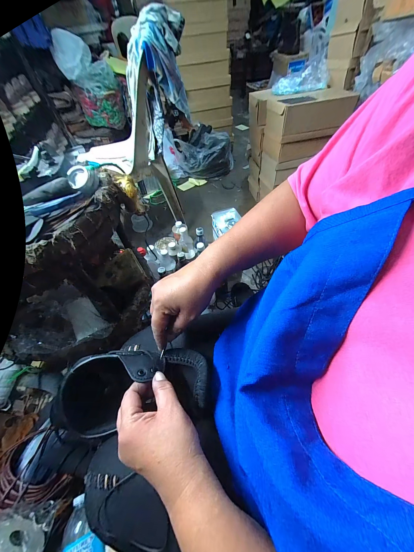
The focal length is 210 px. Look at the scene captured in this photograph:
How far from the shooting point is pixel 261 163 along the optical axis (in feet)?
3.603

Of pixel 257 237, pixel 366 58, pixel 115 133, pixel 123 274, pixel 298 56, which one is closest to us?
pixel 257 237

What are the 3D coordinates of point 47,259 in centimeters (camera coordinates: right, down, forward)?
(-24.7, -2.5, 32.6)

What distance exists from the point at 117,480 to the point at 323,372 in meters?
0.262

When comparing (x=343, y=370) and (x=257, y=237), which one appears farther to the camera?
(x=257, y=237)

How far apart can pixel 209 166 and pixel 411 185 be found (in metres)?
1.471

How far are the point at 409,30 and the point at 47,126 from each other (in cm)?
164.6

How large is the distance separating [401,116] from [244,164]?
63.23 inches

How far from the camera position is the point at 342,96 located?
2.782ft

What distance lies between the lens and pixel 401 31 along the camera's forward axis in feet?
2.210

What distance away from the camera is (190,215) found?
116.9 centimetres

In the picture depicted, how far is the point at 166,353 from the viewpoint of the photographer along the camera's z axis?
0.310 meters

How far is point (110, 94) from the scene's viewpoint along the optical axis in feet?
4.226

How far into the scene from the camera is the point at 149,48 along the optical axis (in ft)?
1.906

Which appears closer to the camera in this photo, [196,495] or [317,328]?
[317,328]

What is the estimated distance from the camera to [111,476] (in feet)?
0.800

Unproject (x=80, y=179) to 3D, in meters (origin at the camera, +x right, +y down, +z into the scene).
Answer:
(-0.251, -0.193, 0.418)

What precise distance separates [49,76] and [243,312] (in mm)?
1725

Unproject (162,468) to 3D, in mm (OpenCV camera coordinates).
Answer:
(-40, 173, 189)

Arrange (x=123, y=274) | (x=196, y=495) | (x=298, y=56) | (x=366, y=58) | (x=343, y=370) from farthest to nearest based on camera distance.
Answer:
(x=298, y=56), (x=366, y=58), (x=123, y=274), (x=196, y=495), (x=343, y=370)

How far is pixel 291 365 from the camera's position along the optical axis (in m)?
0.153

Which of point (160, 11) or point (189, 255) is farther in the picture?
point (189, 255)

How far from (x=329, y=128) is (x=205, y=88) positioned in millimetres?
989
